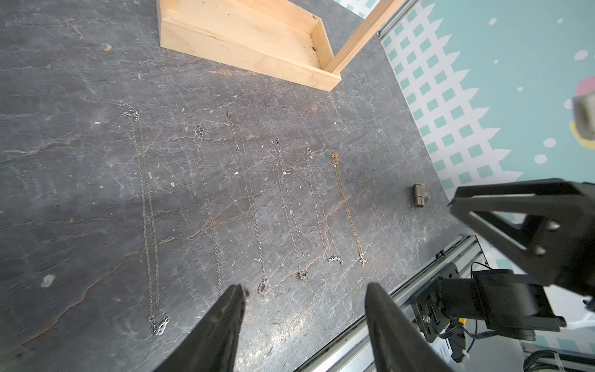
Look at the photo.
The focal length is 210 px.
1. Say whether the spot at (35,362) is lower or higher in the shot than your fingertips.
Lower.
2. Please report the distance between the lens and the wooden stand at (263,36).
38.0cm.
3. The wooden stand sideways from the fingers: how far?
Left: 6.7cm.
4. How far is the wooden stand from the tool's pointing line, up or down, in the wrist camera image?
Up: 13.6cm.
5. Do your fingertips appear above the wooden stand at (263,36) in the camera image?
No.
